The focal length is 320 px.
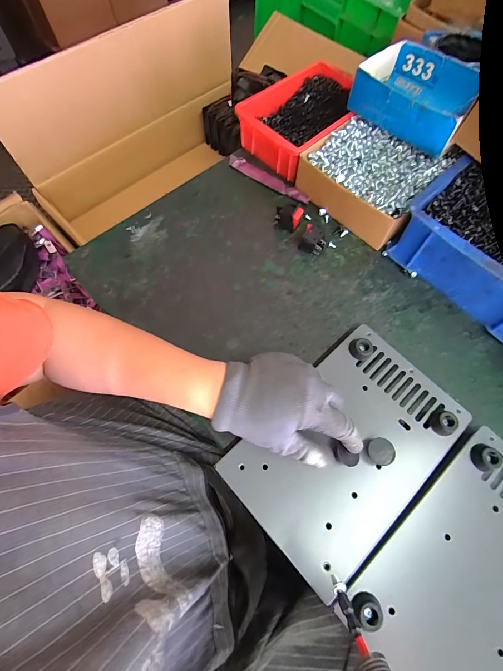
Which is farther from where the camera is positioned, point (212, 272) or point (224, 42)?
point (224, 42)

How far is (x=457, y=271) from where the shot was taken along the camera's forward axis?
1.199ft

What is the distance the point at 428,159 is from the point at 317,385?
358 mm

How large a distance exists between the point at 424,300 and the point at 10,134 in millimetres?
720

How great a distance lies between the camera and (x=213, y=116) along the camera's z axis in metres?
0.738

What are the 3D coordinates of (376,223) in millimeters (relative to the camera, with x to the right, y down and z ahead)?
(159, -142, 401)

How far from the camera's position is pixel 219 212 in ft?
1.492

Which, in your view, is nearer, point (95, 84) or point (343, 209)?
point (343, 209)

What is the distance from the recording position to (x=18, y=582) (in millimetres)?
181

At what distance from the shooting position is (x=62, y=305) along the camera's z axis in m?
0.308

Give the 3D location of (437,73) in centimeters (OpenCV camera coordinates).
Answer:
(25.9, -36.6, 44.2)

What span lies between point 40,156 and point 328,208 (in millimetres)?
558

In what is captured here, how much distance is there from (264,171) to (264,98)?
0.354ft

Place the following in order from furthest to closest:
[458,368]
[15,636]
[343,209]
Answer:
[343,209] > [458,368] > [15,636]

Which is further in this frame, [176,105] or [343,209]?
[176,105]

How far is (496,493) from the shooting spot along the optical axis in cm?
30.3

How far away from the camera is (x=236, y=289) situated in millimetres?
405

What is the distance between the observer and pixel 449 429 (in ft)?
1.034

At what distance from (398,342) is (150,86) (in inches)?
28.18

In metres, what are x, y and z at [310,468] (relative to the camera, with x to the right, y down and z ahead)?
(0.058, 0.131, 0.310)

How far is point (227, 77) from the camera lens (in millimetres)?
759

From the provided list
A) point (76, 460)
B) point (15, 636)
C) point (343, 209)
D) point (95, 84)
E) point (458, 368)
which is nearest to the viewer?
point (15, 636)

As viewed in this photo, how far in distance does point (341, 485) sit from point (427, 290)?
26.7 centimetres
